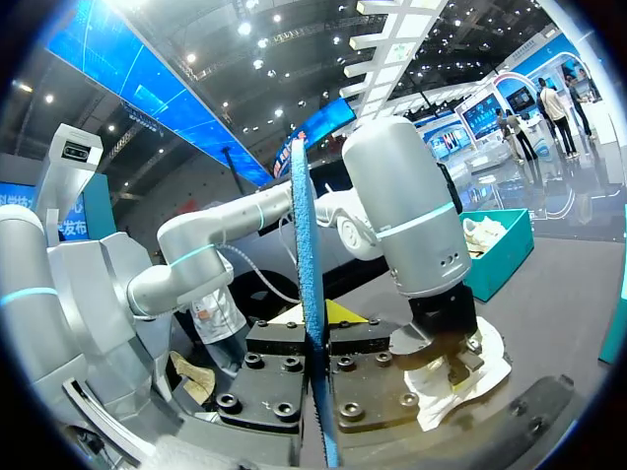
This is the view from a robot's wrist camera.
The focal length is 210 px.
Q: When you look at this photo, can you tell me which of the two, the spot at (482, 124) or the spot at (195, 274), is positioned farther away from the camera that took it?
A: Of the spot at (482, 124) and the spot at (195, 274), the one sitting further away is the spot at (482, 124).
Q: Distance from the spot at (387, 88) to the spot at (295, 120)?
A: Between the spot at (295, 120) and the spot at (387, 88), the distance is 3.46 meters.
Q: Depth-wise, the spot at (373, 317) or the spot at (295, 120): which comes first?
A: Out of the spot at (373, 317) and the spot at (295, 120), closest to the camera is the spot at (373, 317).
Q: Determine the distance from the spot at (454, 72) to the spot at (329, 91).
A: Measured in 3D, the distance from the spot at (454, 72) to the spot at (329, 91) is 5.10 meters.
